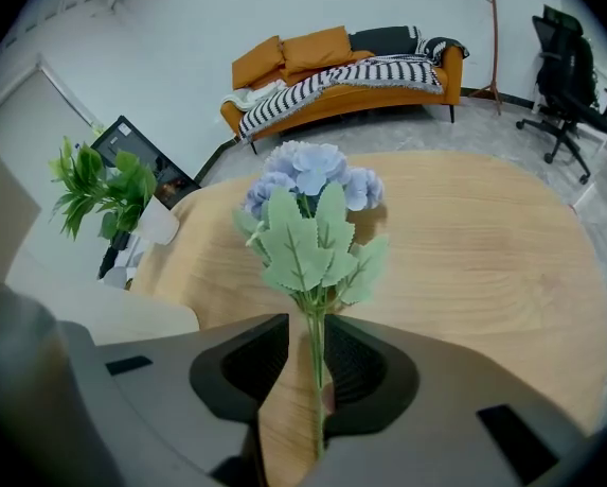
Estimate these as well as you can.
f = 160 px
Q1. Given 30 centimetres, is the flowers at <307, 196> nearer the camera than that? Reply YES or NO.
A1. YES

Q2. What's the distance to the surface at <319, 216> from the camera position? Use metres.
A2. 0.111 metres

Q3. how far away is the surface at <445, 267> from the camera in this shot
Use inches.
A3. 4.4 inches

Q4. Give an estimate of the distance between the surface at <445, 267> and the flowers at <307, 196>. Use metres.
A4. 0.133 metres

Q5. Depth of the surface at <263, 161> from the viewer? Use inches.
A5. 50.2 inches

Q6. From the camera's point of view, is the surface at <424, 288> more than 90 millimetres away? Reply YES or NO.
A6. YES

